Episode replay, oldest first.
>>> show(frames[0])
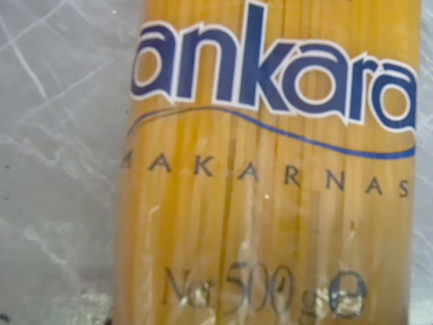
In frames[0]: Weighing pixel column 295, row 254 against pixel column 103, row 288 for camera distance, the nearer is pixel column 295, row 254.
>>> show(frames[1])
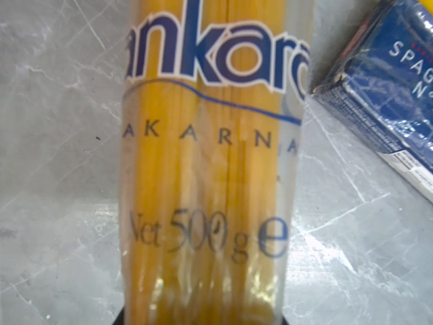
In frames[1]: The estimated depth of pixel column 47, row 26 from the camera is 6 inches.
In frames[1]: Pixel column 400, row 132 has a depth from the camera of 6 inches.
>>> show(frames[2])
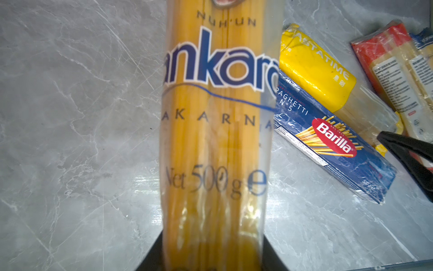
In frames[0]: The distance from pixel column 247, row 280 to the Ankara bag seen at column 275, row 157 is 1 inch.
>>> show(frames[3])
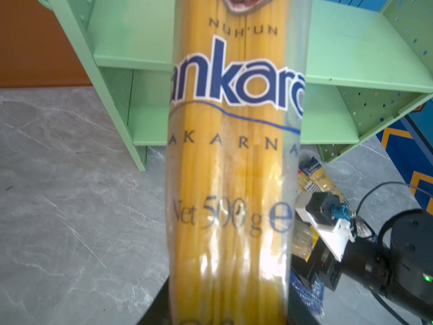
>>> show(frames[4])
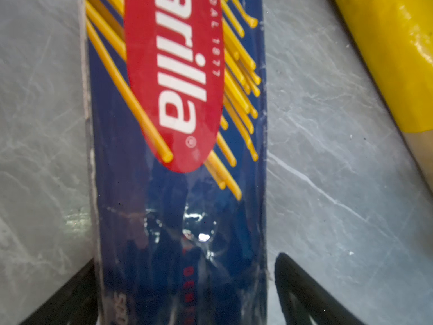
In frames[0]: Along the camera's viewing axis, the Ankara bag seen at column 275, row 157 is 3 inches out.
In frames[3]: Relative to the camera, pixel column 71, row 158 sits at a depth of 16 inches.
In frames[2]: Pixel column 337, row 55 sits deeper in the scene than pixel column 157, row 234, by 2 inches.
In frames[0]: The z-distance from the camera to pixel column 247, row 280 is 3 inches.
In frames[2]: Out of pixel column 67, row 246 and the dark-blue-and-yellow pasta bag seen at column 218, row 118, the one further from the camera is pixel column 67, row 246.
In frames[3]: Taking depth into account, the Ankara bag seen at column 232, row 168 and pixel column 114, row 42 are 8 inches apart.
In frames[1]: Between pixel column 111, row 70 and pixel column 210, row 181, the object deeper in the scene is pixel column 111, row 70.
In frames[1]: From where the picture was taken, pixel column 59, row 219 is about 6 inches away.
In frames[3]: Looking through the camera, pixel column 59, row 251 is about 14 inches away.
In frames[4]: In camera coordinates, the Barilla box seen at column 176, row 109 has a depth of 2 inches.
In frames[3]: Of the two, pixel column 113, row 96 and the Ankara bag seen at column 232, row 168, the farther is pixel column 113, row 96.
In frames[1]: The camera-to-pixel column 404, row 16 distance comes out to 6 inches.
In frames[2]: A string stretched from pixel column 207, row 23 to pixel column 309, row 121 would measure 9 inches.
